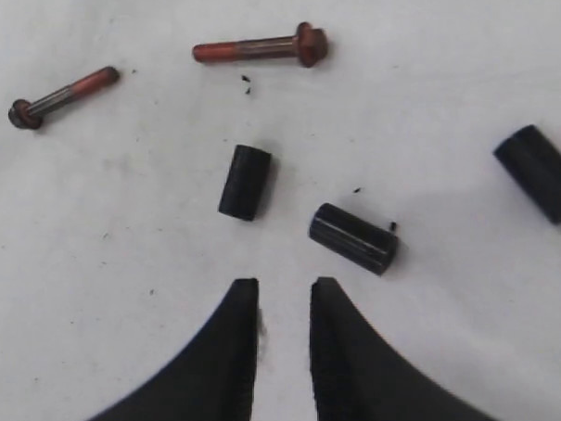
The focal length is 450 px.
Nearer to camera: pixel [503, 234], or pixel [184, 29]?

Pixel [503, 234]

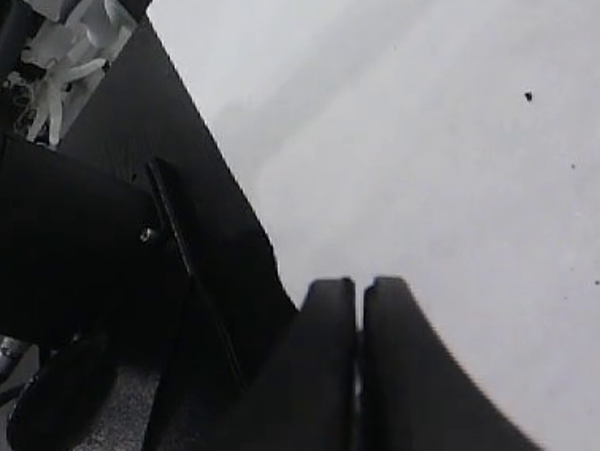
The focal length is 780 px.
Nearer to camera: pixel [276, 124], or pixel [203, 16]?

Pixel [276, 124]

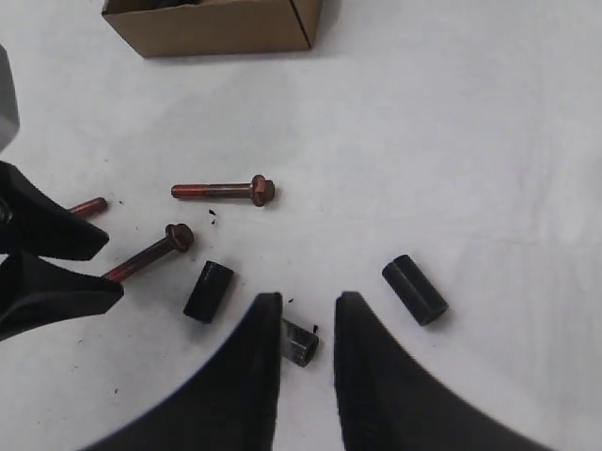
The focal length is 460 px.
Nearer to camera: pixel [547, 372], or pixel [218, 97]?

Pixel [547, 372]

